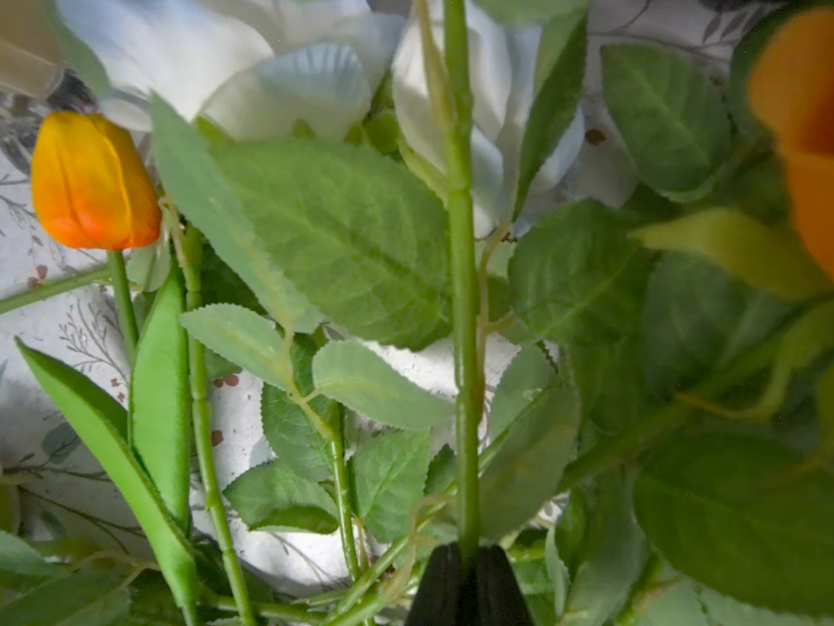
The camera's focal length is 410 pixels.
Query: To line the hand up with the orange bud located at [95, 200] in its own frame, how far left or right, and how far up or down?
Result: left 12.7 centimeters and up 6.4 centimeters
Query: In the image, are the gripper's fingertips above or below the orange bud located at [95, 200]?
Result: below
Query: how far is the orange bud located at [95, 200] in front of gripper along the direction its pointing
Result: about 7.6 centimeters
